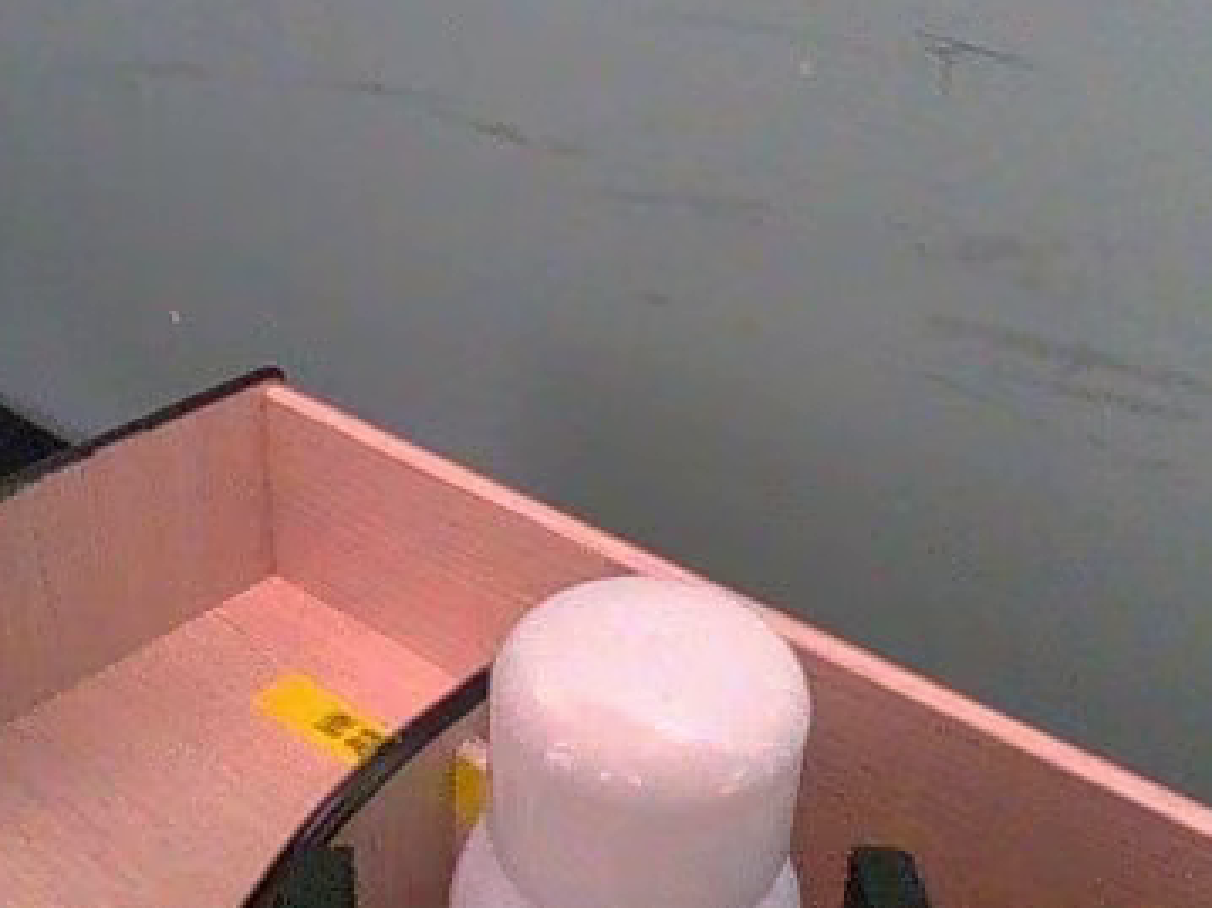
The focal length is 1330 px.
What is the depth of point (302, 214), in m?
0.43
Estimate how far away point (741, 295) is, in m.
0.34
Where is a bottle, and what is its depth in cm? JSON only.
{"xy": [626, 902], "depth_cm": 14.2}
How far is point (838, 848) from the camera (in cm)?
25.3
